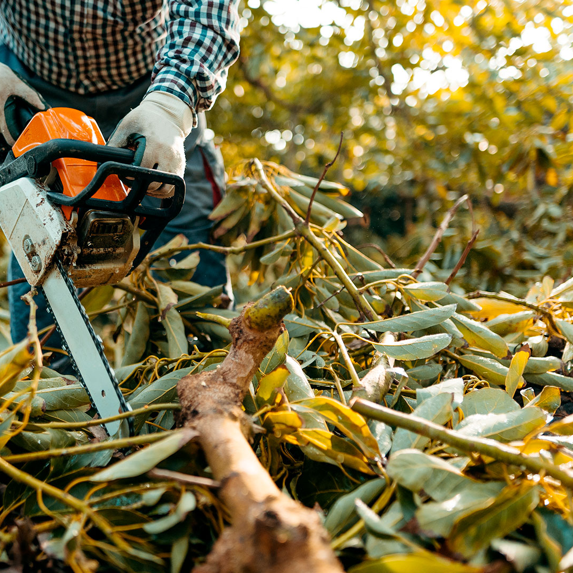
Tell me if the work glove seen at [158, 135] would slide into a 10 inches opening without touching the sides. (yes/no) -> yes
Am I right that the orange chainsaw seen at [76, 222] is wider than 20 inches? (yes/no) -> no
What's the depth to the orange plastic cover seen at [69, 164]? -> 36.0 inches
